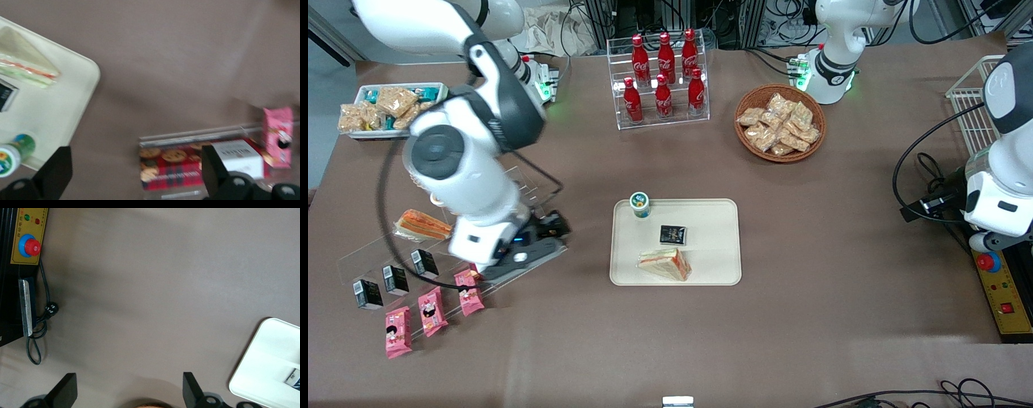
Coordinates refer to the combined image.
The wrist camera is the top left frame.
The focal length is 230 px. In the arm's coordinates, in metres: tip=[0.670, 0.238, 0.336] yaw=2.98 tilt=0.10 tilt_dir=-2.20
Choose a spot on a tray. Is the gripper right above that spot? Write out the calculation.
Tray: pixel (74, 87)
Spot straight below the gripper: (142, 88)
Error right in the picture ≈ -0.145 m
Error up in the picture ≈ 0.006 m
Picture right, in the arm's axes = (cos(yaw), sin(yaw)) = (cos(2.98), sin(2.98)) = (-0.987, 0.161)
Picture up, in the arm's axes = (-sin(yaw), cos(yaw)) = (-0.161, -0.987)
Move = error right × picture right + error up × picture up = -0.145 × (-0.987, 0.161) + 0.006 × (-0.161, -0.987) = (0.142, -0.029) m
Target = tip + move = (0.670, 0.238) + (0.142, -0.029) = (0.812, 0.209) m
Length of the move = √(0.142² + (-0.029)²) = 0.145 m
Lined up (within 0.02 m)? 0.145 ≥ 0.02, so no
